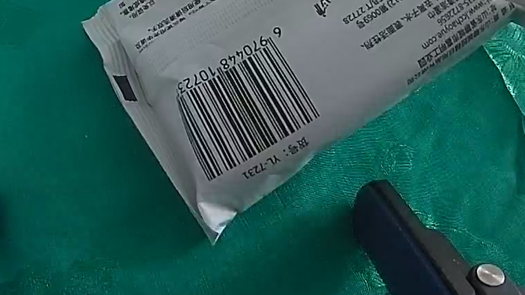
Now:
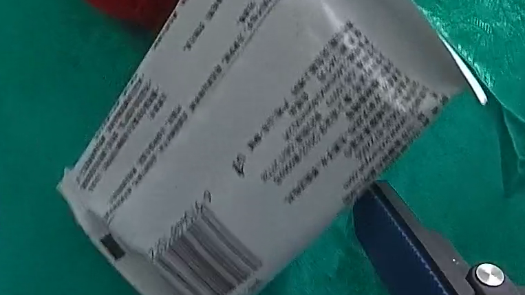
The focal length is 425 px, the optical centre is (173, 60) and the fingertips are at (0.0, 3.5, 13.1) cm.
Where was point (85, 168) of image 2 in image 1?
out of view
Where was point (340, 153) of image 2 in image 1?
[425, 13]
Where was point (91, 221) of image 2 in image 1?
[115, 54]
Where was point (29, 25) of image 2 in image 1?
out of view
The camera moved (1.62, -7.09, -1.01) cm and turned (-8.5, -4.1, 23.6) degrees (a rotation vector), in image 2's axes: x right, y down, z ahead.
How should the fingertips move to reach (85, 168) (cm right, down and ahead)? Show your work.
In image 1: out of view, so can't triangulate
Depth ~ 13.7 cm
Right of the camera = (x - centre x) * depth / focal length = (85 - 173) * 13.7 / 425 = -2.8 cm
Down from the camera = (y - centre y) * depth / focal length = (168 - 60) * 13.7 / 425 = 3.5 cm
From the fingertips = (right, down, depth) - fingertips = (-2.8, 3.5, 13.7) - (0.0, 3.5, 13.1) = (-2.8, 0.0, 0.6) cm
Would closing now pinch that exact spot? maybe
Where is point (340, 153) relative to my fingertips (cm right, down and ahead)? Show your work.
In image 1: (425, 13)
Lens distortion: too large to triangulate
Depth ~ 9.3 cm
Right of the camera ~ 3.9 cm
Down from the camera ~ 2.2 cm
From the fingertips = (right, down, depth) - fingertips = (3.9, 2.2, 9.3) - (0.0, 3.5, 13.1) = (3.9, -1.3, -3.8) cm
Would closing now pinch that exact spot? no
